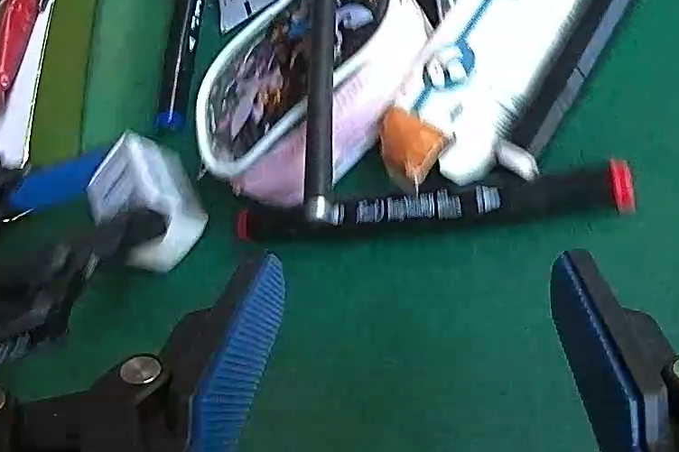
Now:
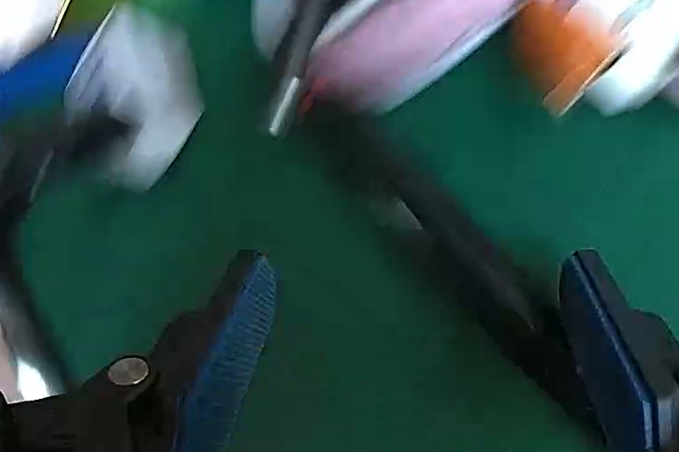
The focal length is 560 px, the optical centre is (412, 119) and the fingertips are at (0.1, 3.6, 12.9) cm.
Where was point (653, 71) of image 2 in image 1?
[486, 155]
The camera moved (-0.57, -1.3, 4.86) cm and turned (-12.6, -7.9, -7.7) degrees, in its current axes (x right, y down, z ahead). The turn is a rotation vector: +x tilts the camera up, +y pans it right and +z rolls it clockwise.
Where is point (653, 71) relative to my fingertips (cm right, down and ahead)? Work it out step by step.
Same point in image 1: (486, 155)
Lens distortion: too large to triangulate
Depth by eye ≈ 11.8 cm
Right of the camera ≈ 5.4 cm
Down from the camera ≈ -1.1 cm
Offset = (right, down, depth) − fingertips = (5.4, -1.1, 11.8) − (0.1, 3.6, 12.9) = (5.3, -4.7, -1.1) cm
Would the fingertips close on that exact spot? no
